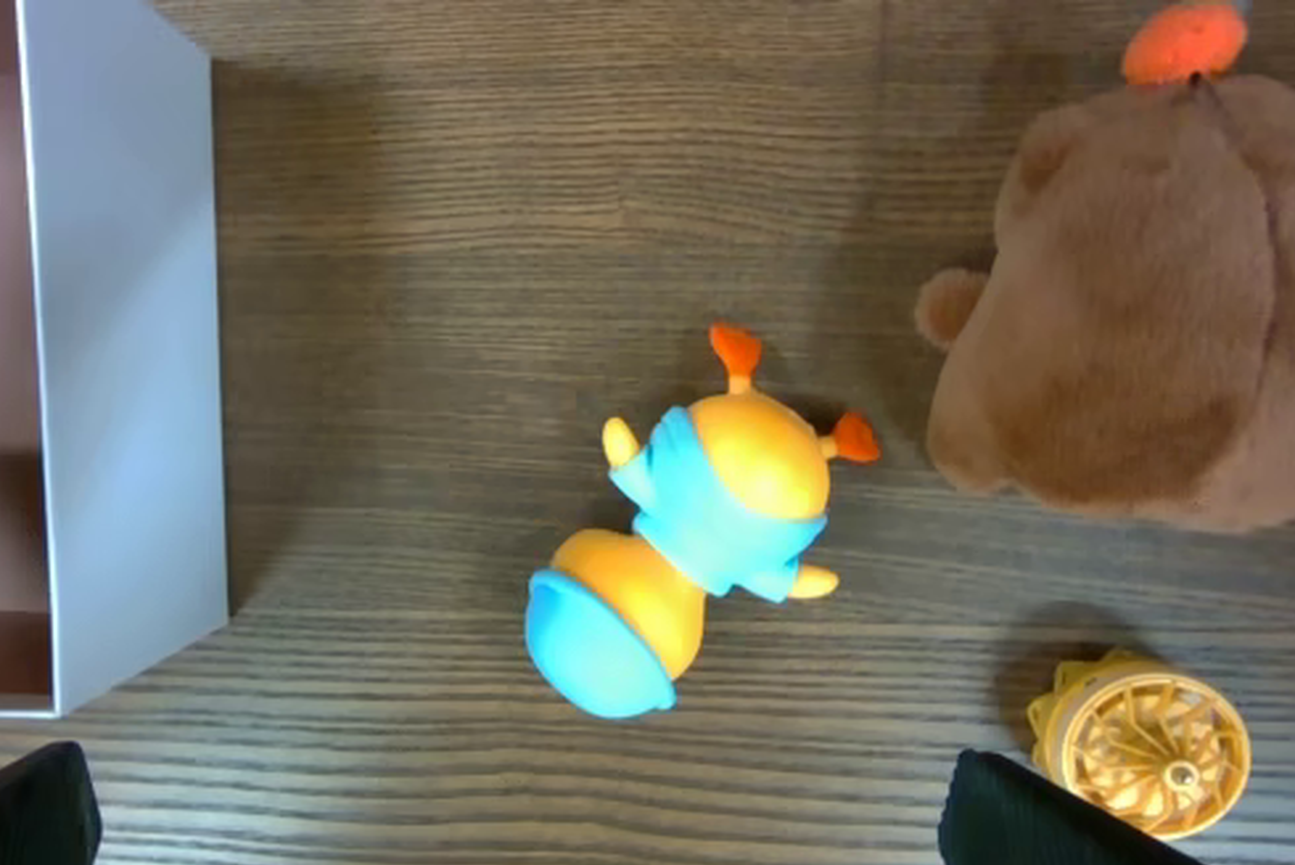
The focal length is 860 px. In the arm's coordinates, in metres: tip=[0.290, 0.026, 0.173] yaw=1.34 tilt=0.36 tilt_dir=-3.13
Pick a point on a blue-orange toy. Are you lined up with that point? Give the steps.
Blue-orange toy: at (725, 485)
Spot straight below the gripper: (576, 553)
Offset right in the image ≈ 0.039 m
Offset up in the image ≈ 0.022 m
Image right, in the arm's axes = (cos(yaw), sin(yaw)) = (cos(1.34), sin(1.34)) = (0.229, 0.973)
Image up, in the arm's axes = (-sin(yaw), cos(yaw)) = (-0.973, 0.229)
Move = offset right × image right + offset up × image up = 0.039 × (0.229, 0.973) + 0.022 × (-0.973, 0.229) = (-0.012, 0.043) m
New position = tip + move = (0.290, 0.026) + (-0.012, 0.043) = (0.278, 0.069) m
Length of the move = √((-0.012)² + 0.043²) = 0.045 m
Lined up (within 0.02 m)? 0.045 ≥ 0.02, so no
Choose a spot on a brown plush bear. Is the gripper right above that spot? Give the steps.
Brown plush bear: at (1158, 395)
Spot straight below the gripper: (576, 553)
Offset right in the image ≈ 0.127 m
Offset up in the image ≈ 0.045 m
Image right, in the arm's axes = (cos(yaw), sin(yaw)) = (cos(1.34), sin(1.34)) = (0.229, 0.973)
Image up, in the arm's axes = (-sin(yaw), cos(yaw)) = (-0.973, 0.229)
Move = offset right × image right + offset up × image up = 0.127 × (0.229, 0.973) + 0.045 × (-0.973, 0.229) = (-0.015, 0.134) m
New position = tip + move = (0.290, 0.026) + (-0.015, 0.134) = (0.275, 0.160) m
Length of the move = √((-0.015)² + 0.134²) = 0.135 m
Lined up (within 0.02 m)? 0.135 ≥ 0.02, so no
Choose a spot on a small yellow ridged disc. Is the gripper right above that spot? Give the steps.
Small yellow ridged disc: at (1143, 739)
Spot straight below the gripper: (576, 553)
Offset right in the image ≈ 0.161 m
Offset up in the image ≈ -0.052 m
Image right, in the arm's axes = (cos(yaw), sin(yaw)) = (cos(1.34), sin(1.34)) = (0.229, 0.973)
Image up, in the arm's axes = (-sin(yaw), cos(yaw)) = (-0.973, 0.229)
Move = offset right × image right + offset up × image up = 0.161 × (0.229, 0.973) + (-0.052) × (-0.973, 0.229) = (0.087, 0.145) m
New position = tip + move = (0.290, 0.026) + (0.087, 0.145) = (0.377, 0.171) m
Length of the move = √(0.087² + 0.145²) = 0.169 m
Lined up (within 0.02 m)? 0.169 ≥ 0.02, so no
